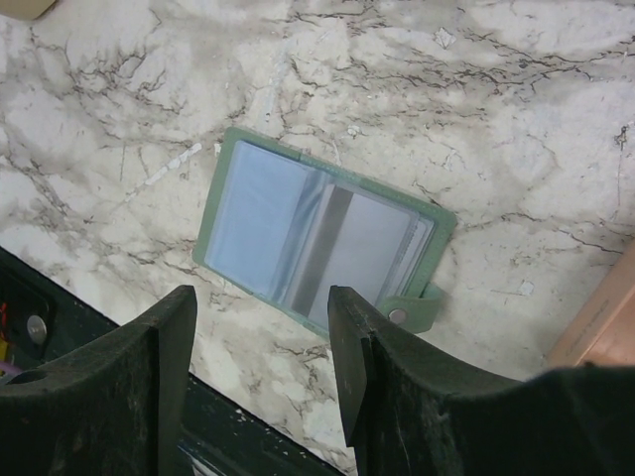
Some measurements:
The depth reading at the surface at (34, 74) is 37.7 cm.
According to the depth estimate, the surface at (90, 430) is 6.2 cm from the camera.
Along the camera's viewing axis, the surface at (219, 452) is 33.3 cm out.
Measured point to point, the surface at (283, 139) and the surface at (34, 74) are 27.2 cm apart.
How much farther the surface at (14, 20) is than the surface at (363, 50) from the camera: 12.3 cm.
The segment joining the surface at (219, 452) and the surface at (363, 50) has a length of 30.9 cm.
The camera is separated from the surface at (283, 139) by 28.3 cm.
